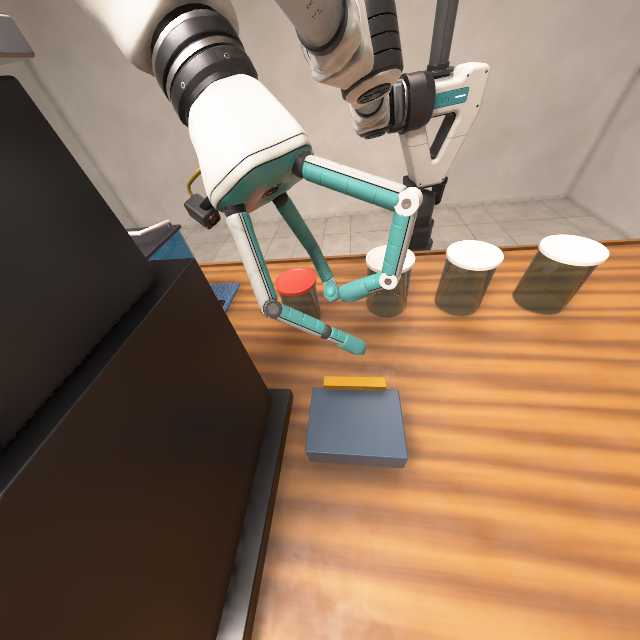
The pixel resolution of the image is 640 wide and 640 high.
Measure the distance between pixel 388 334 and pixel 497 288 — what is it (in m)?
0.323

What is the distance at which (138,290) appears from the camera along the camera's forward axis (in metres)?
0.199

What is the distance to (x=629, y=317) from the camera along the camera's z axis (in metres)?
0.516

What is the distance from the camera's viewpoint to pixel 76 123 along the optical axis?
8.522ft

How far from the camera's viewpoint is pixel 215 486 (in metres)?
0.266

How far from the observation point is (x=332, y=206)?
2979 mm

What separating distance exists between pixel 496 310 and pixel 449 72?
677 millimetres

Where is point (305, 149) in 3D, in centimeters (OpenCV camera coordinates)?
(-0.9, -10.9, 15.5)

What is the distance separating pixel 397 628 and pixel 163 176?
12.698ft

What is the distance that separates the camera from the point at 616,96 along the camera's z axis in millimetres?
2096

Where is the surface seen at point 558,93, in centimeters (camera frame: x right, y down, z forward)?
(207.0, -196.6, 211.4)

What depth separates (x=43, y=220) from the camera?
0.456ft

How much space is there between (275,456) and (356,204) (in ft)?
10.039

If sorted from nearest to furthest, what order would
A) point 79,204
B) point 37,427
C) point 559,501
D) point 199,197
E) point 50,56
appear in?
1. point 37,427
2. point 79,204
3. point 199,197
4. point 559,501
5. point 50,56

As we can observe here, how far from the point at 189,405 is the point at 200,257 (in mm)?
2911

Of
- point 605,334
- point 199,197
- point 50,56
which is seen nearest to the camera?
point 199,197

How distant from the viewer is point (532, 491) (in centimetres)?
34.0

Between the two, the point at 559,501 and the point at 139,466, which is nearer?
the point at 139,466

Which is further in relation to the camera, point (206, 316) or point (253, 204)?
point (206, 316)

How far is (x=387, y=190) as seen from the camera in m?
0.142

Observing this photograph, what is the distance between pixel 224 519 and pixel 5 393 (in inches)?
10.08

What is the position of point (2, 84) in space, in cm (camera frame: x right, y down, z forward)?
(-16.1, -11.9, 12.4)

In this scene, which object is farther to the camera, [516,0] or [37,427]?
[516,0]
